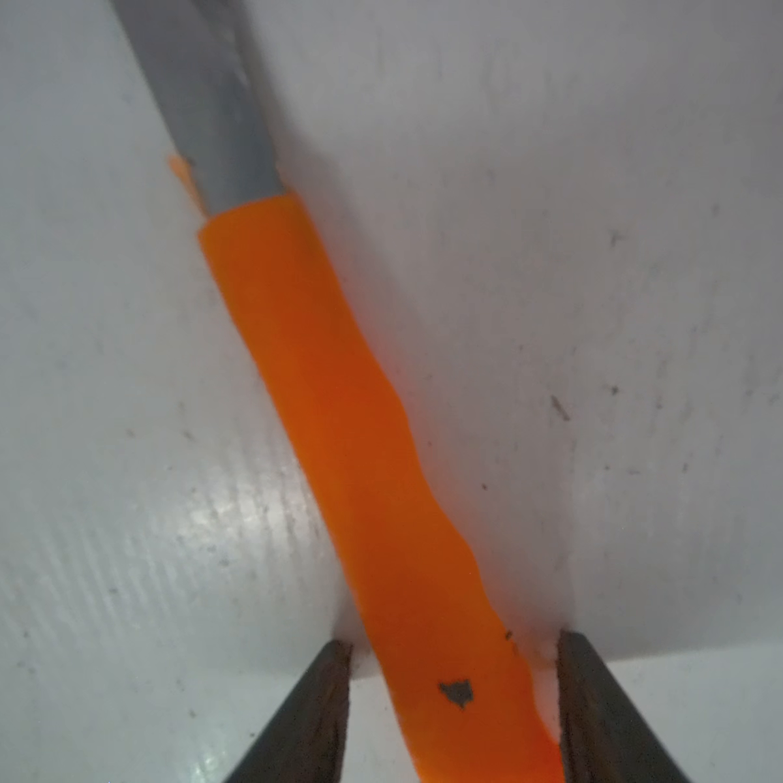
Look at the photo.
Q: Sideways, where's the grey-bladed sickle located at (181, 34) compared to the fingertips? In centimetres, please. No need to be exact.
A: 3 to the left
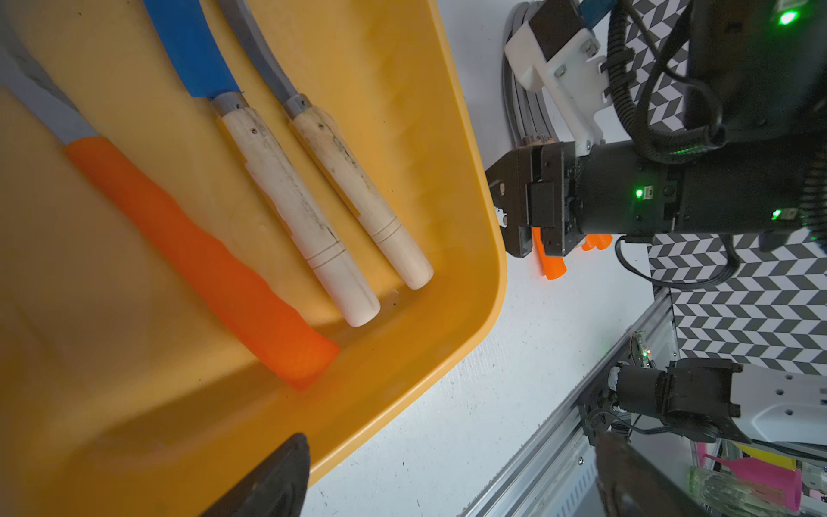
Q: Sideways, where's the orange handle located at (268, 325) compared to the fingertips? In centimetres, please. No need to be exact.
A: 9 to the left
